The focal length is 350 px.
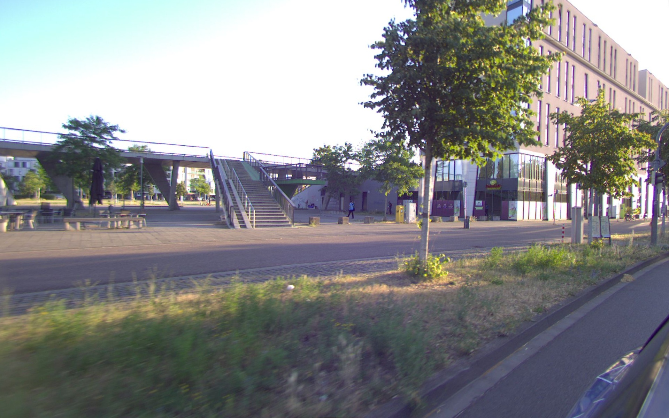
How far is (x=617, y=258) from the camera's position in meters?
8.97

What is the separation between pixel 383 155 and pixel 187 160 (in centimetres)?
2429

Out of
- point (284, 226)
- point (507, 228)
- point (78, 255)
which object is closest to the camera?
point (78, 255)

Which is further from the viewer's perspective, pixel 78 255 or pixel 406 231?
pixel 406 231

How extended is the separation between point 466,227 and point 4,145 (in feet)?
129

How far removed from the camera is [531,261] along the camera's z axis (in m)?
8.48

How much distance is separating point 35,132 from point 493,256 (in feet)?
131

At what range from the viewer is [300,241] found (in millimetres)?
13540

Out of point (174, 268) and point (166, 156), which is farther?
point (166, 156)

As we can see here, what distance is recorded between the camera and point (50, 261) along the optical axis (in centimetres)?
870

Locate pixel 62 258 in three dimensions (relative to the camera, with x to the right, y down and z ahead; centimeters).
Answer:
(-707, 136, 915)

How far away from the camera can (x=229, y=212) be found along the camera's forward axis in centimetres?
2002

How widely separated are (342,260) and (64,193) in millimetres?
40860

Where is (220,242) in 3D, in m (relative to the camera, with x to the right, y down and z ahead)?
(-4.05, 1.32, 12.73)

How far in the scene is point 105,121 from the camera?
96.5 feet

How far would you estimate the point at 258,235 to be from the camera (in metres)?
14.9

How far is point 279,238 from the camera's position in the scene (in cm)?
1446

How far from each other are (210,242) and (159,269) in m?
4.51

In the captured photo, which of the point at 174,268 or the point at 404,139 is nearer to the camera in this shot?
the point at 404,139

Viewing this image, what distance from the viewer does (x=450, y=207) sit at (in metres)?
42.0

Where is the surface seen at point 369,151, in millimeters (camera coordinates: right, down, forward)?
(3276, -4330, 28966)

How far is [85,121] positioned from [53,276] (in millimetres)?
27765

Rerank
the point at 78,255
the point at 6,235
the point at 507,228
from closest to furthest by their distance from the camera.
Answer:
1. the point at 78,255
2. the point at 6,235
3. the point at 507,228
